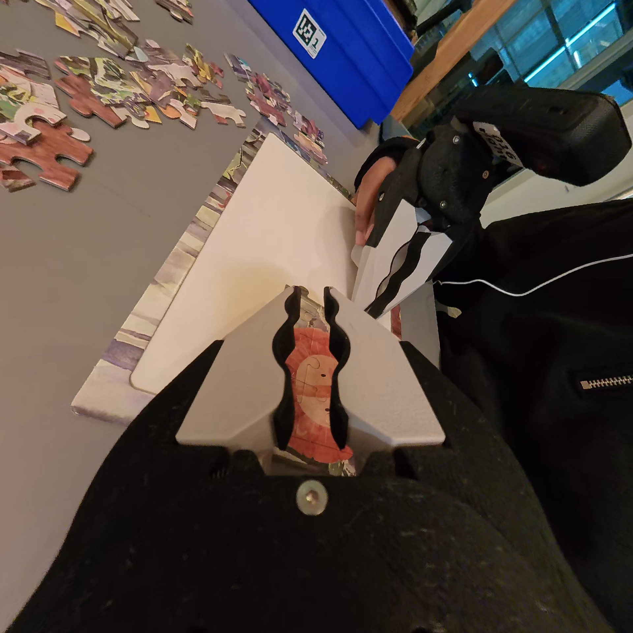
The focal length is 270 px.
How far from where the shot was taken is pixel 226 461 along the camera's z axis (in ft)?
0.20

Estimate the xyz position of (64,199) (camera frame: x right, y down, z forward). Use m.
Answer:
(-0.125, -0.058, 0.131)

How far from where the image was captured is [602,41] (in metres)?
3.83

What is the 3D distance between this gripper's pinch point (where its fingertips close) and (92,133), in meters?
0.16

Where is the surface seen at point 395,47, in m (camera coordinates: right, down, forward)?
(0.103, -0.350, 0.345)

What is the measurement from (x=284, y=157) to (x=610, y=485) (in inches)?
14.77

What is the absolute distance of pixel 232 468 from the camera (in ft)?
0.19

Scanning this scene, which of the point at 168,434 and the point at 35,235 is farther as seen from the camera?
the point at 35,235

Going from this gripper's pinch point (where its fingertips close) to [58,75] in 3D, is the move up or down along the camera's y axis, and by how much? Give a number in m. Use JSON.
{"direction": "up", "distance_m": 0.124}

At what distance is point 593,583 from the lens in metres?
0.18

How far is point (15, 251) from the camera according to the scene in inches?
4.41

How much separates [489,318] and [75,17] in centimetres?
42.9

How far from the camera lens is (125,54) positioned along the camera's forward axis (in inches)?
7.41

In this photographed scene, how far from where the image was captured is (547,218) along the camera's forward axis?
33.8 cm

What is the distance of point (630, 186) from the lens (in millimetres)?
2284

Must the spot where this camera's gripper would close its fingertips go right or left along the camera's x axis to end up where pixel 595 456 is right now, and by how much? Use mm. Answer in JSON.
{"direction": "right", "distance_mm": 207}

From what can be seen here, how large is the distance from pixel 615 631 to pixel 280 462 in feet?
0.79

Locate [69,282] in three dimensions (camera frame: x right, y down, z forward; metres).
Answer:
(-0.111, -0.015, 0.120)

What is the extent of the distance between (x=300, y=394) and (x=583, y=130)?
0.20m

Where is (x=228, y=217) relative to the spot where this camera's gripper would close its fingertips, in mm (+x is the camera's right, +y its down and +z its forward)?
(-64, -58, 40)

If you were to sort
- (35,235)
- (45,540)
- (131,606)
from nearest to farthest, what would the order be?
1. (131,606)
2. (45,540)
3. (35,235)

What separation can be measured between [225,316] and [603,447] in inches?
11.27

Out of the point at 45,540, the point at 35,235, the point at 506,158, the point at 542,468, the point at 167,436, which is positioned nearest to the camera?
the point at 167,436

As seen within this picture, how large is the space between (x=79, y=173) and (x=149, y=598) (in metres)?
0.18

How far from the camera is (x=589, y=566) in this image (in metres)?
0.18

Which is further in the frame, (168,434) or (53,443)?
(53,443)

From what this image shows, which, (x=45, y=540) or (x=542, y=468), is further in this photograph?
(x=542, y=468)
